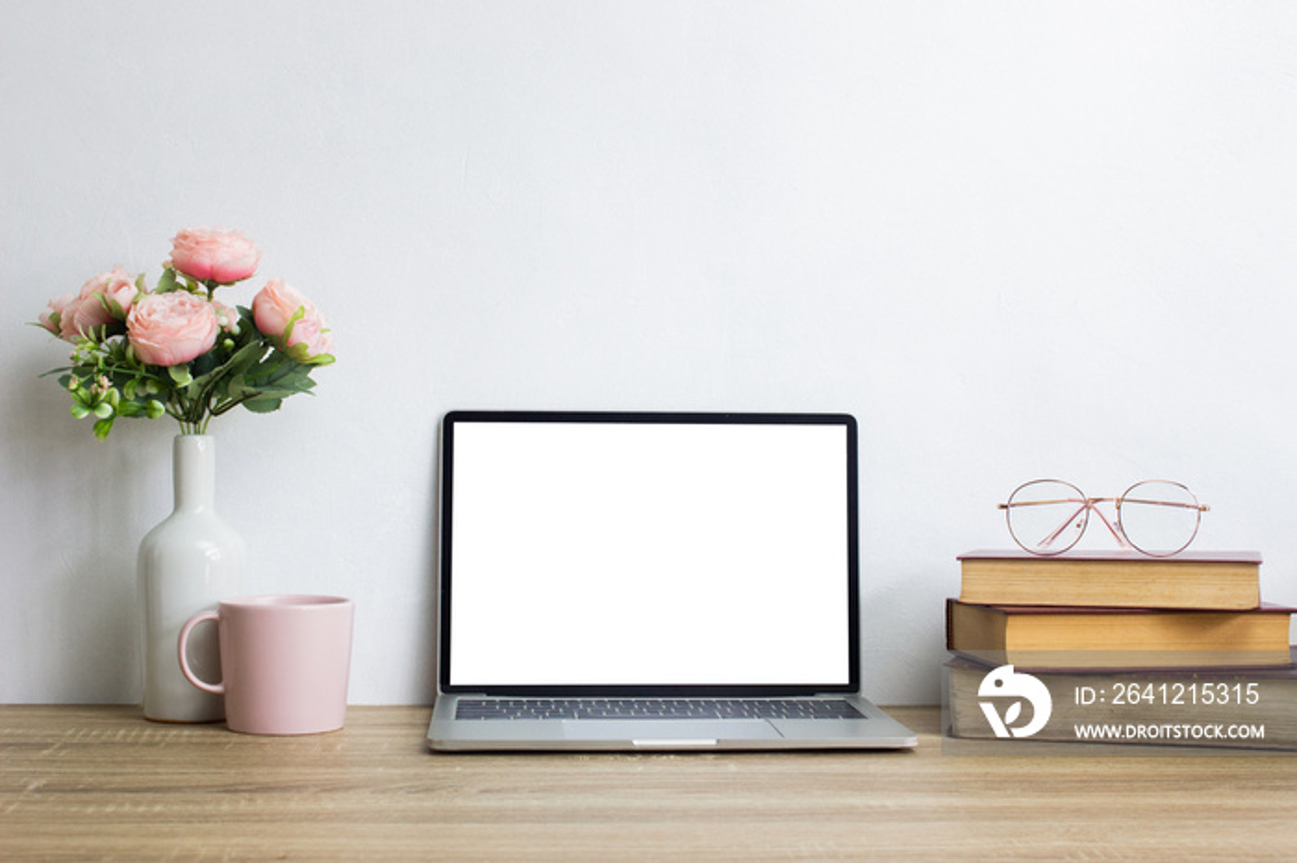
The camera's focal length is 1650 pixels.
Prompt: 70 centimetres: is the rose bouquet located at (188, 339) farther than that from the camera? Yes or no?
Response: Yes.

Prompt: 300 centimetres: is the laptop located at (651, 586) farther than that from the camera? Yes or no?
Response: No.

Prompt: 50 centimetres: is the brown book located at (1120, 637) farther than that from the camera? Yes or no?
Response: Yes.

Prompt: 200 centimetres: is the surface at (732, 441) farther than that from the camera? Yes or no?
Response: No.

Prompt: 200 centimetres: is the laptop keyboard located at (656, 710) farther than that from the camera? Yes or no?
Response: No.

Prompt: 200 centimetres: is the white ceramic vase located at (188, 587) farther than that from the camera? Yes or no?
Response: No.

